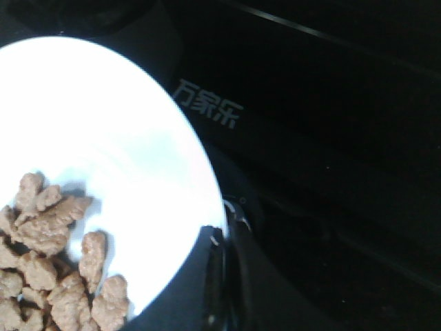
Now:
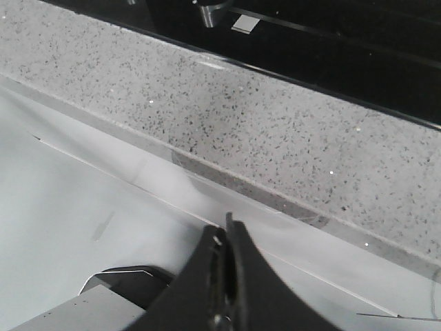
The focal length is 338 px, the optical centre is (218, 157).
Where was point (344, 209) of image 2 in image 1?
out of view
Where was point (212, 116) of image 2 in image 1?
out of view
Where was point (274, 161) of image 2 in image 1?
out of view
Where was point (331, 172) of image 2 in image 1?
out of view
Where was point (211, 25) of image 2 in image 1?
out of view
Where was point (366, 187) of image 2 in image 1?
out of view
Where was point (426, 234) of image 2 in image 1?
out of view
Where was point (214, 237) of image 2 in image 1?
on the gripper
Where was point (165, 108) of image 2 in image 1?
out of view
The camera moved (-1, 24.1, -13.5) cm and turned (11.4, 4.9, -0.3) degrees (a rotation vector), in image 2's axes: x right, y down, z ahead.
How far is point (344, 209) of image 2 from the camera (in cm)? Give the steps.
In image 1: out of view, so can't triangulate
Estimated depth: about 21.8 cm
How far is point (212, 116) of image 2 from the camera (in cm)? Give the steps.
In image 1: out of view, so can't triangulate
Estimated depth: about 25.9 cm
